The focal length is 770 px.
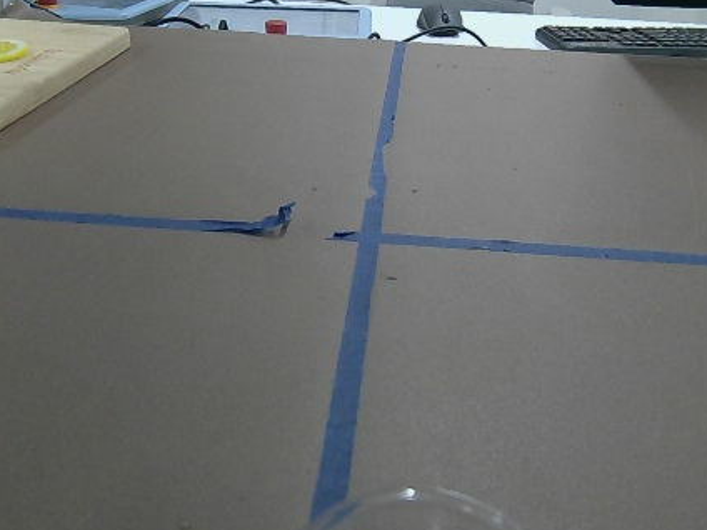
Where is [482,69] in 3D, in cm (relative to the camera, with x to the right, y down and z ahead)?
(11.2, -16.9, 65.5)

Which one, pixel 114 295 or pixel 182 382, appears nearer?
pixel 182 382

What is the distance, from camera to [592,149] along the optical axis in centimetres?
49.7

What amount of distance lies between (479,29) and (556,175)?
86.1 centimetres

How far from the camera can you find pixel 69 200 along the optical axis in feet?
1.319

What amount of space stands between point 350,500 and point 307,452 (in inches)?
0.96

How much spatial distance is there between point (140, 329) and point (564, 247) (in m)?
0.204

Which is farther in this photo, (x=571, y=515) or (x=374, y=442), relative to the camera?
(x=374, y=442)

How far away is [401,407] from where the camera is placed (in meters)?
0.271

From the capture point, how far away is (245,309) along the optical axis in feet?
1.050

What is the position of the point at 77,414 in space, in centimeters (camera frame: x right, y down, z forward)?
(-9.2, 5.0, 26.3)

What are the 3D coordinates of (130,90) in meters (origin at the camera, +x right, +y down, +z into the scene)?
(-0.162, -0.127, 0.560)

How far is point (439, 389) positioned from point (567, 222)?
16.1 centimetres

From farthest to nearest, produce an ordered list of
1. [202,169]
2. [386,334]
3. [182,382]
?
1. [202,169]
2. [386,334]
3. [182,382]

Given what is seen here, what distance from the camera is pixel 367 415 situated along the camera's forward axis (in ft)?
0.876

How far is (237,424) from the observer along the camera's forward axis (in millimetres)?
261

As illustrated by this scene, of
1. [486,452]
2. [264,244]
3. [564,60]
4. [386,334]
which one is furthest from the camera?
[564,60]

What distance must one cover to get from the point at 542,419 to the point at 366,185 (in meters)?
0.200

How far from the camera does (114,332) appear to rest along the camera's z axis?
30.3 cm

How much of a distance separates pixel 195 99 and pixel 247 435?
0.352 m

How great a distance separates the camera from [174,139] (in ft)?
1.581

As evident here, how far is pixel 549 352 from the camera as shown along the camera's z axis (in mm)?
302

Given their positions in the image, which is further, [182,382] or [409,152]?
[409,152]
